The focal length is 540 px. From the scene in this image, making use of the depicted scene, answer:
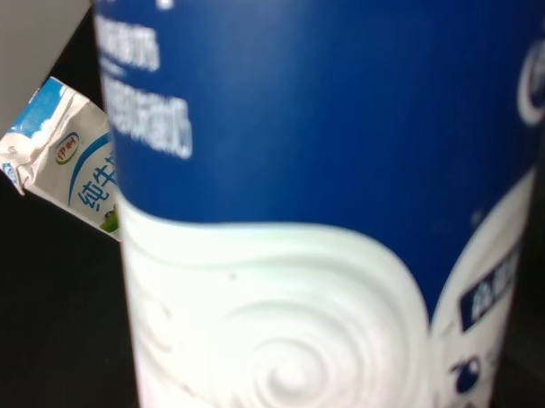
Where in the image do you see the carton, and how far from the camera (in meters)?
(65, 161), 0.349 meters

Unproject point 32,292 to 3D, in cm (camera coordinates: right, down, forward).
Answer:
(-18.4, 6.8, 42.6)

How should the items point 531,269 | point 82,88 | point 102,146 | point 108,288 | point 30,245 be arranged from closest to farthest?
point 531,269, point 102,146, point 108,288, point 30,245, point 82,88

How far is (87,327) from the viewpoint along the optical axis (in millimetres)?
401

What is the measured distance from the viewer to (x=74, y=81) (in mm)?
501

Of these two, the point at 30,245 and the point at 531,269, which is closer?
the point at 531,269

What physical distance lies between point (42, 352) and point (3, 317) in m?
0.049

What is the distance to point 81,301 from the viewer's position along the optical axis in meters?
0.410

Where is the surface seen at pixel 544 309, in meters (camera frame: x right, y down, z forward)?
(0.156, 0.061, 0.316)

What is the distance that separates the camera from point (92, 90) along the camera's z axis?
0.491 meters

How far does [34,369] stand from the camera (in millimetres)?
400

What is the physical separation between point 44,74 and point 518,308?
0.451m

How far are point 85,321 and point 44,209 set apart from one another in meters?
0.109

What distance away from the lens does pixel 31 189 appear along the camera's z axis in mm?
344

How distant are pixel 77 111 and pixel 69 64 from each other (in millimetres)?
207

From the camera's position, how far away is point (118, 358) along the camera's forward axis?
1.264 feet

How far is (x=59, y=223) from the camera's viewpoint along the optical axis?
445 mm

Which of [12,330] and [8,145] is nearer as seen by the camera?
[8,145]
